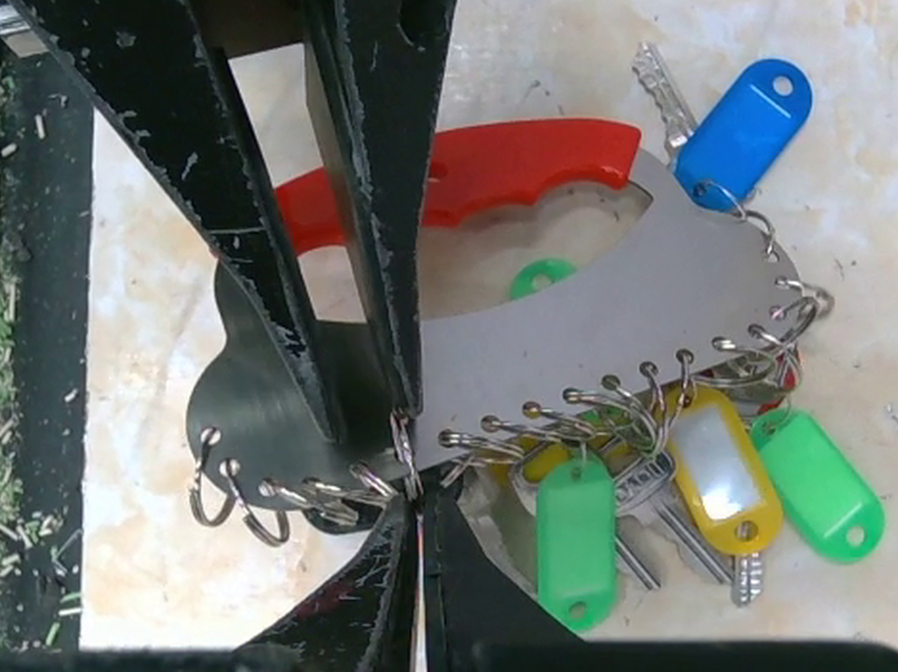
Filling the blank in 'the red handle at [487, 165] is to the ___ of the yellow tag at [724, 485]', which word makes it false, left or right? right
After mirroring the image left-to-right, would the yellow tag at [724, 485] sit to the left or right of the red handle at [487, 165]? left
